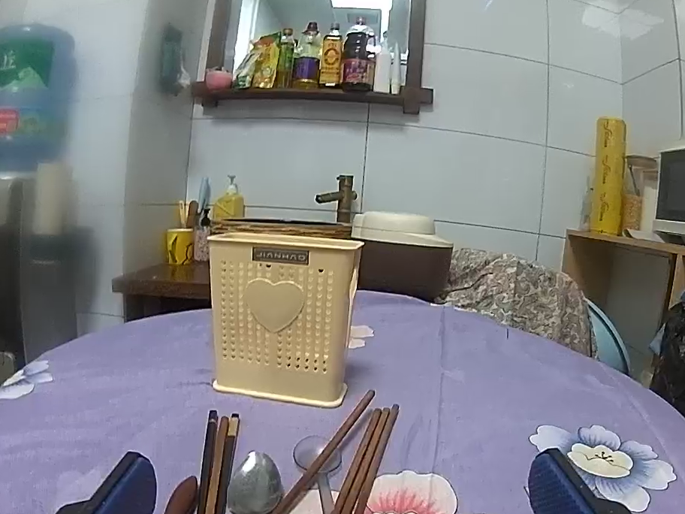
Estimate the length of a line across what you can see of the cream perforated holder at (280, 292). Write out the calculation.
Real size ≈ 13.3 cm
Edges: (211, 308), (349, 324)
Size in pixels = sqrt((349 - 211)^2 + (324 - 308)^2) = 139 px
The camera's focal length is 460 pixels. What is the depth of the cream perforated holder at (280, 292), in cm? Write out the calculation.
Depth = focal length * real size / size in pixels = 460 * 13.3 / 139 = 44.0 cm
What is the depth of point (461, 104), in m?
1.321
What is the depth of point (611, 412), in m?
0.437
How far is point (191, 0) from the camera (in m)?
1.167
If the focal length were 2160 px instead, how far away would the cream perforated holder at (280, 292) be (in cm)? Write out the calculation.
Depth = focal length * real size / size in pixels = 2160 * 13.3 / 139 = 206.7 cm
